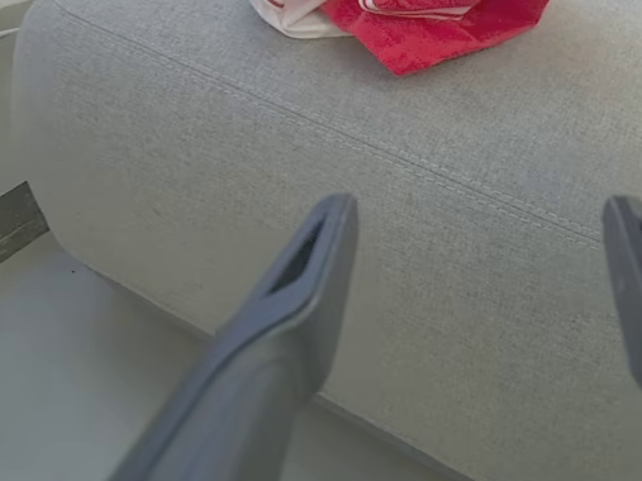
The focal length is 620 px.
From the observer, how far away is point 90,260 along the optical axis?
1.767 ft

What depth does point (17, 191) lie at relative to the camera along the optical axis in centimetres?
66.9

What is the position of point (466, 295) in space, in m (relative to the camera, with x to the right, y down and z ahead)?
(0.080, 0.031, 0.336)

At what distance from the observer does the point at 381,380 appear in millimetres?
413

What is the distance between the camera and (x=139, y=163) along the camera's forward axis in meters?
0.426

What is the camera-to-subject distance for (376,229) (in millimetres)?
350

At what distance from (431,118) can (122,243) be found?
0.262m

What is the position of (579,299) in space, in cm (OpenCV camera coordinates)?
(13.5, 3.2, 30.9)

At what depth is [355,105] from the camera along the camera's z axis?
35.6 centimetres

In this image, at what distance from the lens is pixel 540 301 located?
1.043ft

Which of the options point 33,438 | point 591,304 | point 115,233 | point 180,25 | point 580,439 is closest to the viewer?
point 591,304

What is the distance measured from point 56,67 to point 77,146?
0.175 ft

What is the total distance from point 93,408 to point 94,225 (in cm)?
17.4

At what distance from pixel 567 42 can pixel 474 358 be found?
21.4 cm

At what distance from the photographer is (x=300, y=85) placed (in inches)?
14.52

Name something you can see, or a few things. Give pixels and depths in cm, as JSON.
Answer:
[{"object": "seat", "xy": [432, 174], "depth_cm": 33.4}]

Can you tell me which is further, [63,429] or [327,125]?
[63,429]

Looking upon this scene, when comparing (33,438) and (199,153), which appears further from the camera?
(33,438)
